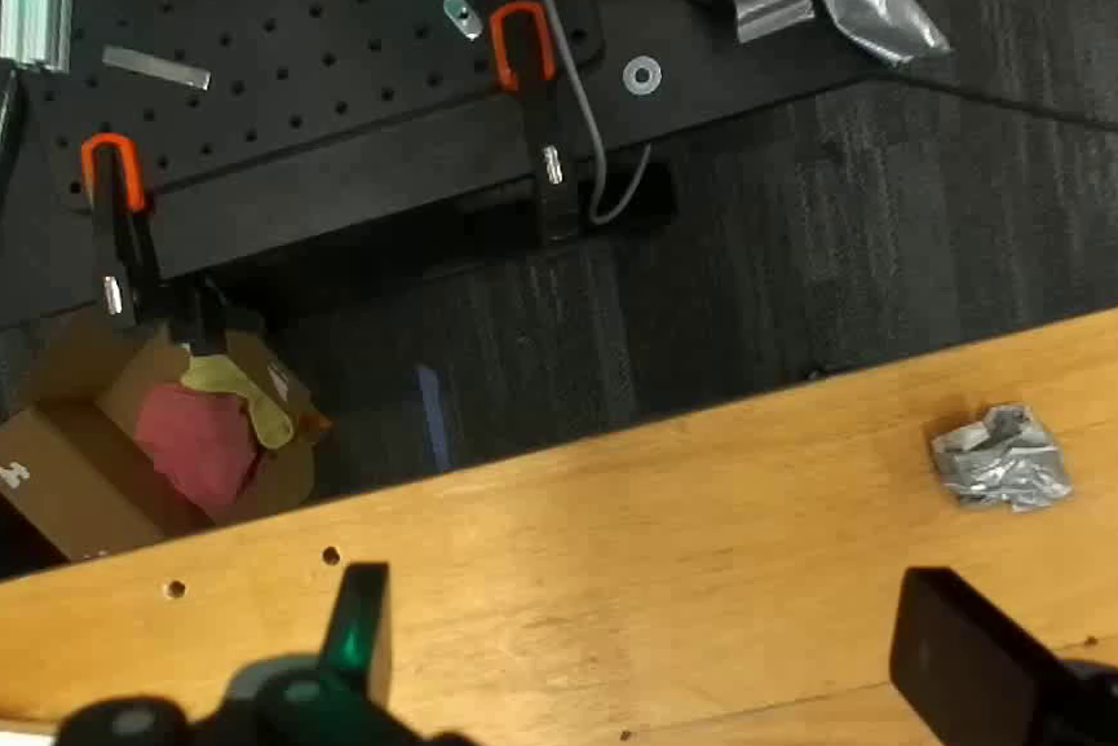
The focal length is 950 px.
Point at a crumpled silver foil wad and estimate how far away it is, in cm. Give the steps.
Location: (1001, 455)
Opposite edges: (977, 420), (1026, 511)
Span in the image = √((1026 − 977)² + (511 − 420)²) = 103 px
Actual span ≈ 4.6 cm
Distance = focal length × actual span ÷ span in the image = 950 × 4.6 ÷ 103 = 42.4 cm
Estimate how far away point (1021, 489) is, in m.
0.405
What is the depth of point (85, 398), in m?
1.107
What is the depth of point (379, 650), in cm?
13.0
